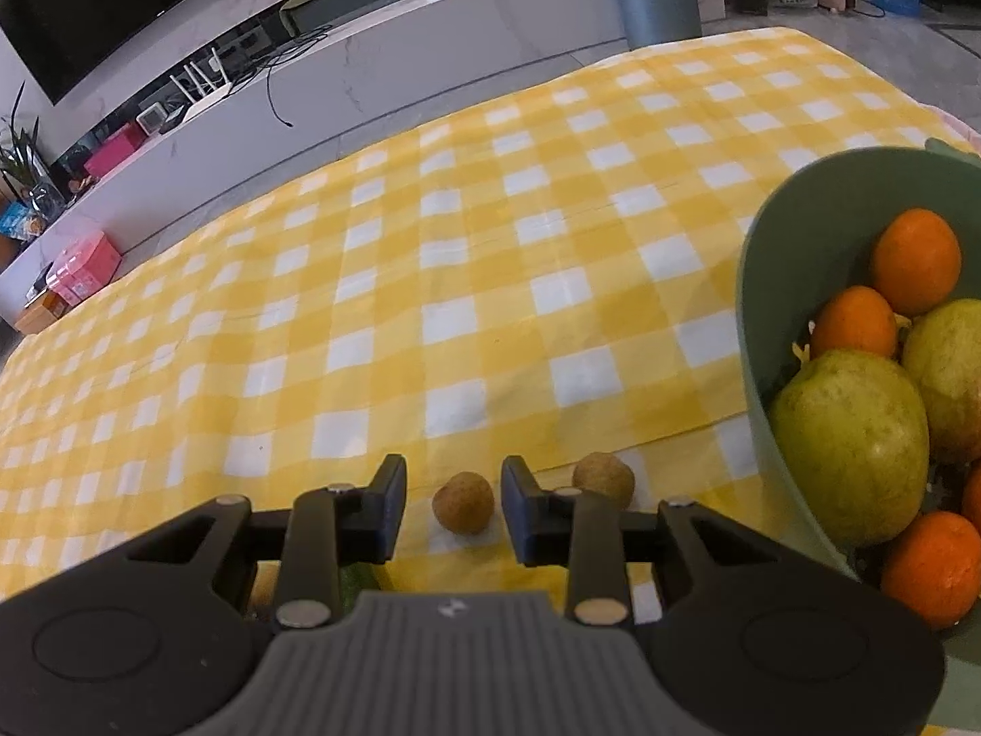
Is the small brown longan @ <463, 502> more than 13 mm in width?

Yes

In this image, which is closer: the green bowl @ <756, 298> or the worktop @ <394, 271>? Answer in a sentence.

The green bowl @ <756, 298> and the worktop @ <394, 271> differ in depth, and the closer of them is the green bowl.

